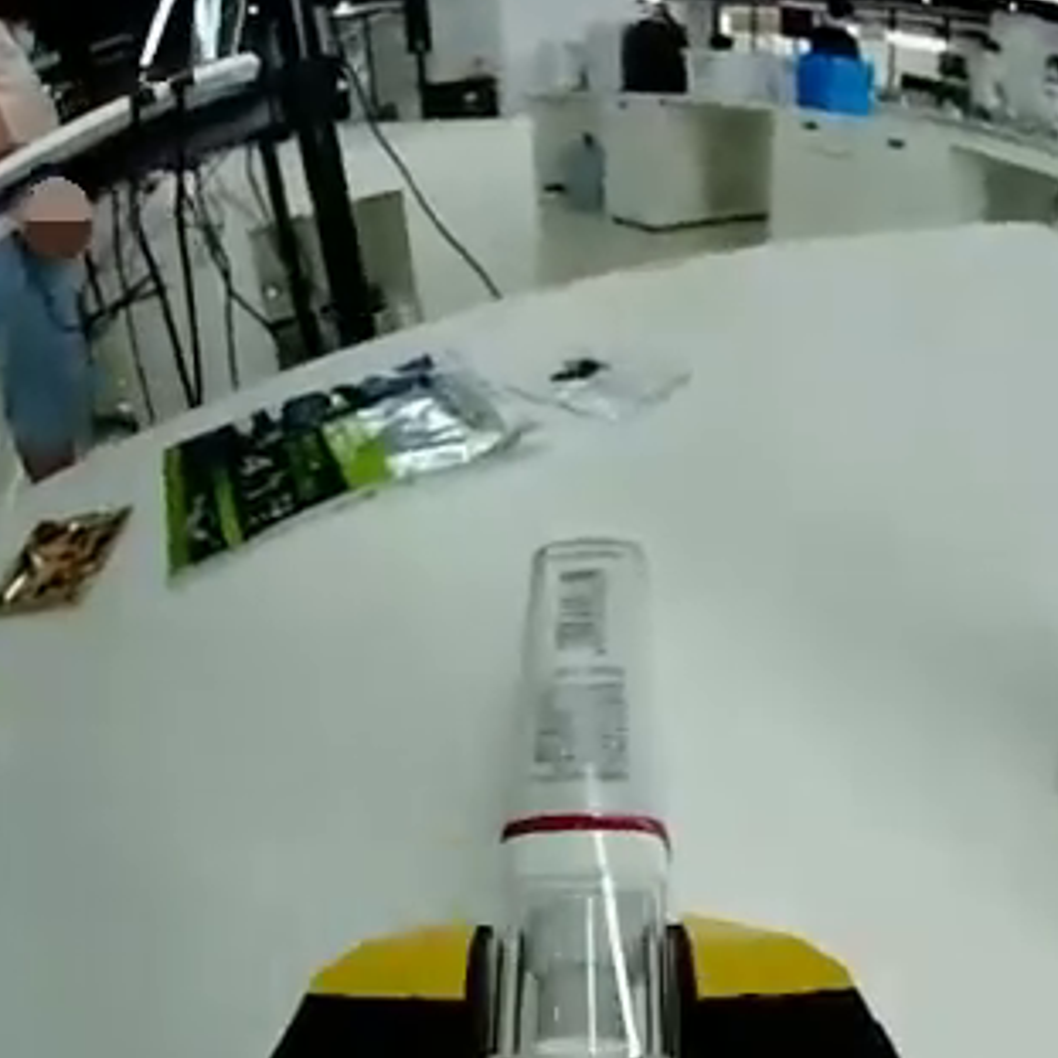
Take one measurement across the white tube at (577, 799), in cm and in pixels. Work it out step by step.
Physical size ≈ 2.4 cm
Endpoints: (516, 797), (659, 802)
Apparent size = √((659 - 516)² + (802 - 797)²) = 143 px
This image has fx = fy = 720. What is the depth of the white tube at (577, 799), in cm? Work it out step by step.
Depth = focal length × physical size / apparent size = 720 × 2.4 / 143 = 12.1 cm
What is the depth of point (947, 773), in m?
0.162
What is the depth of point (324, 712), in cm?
18.7
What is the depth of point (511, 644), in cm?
20.4
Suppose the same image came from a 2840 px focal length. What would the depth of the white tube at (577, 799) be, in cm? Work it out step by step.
Depth = focal length × physical size / apparent size = 2840 × 2.4 / 143 = 47.7 cm
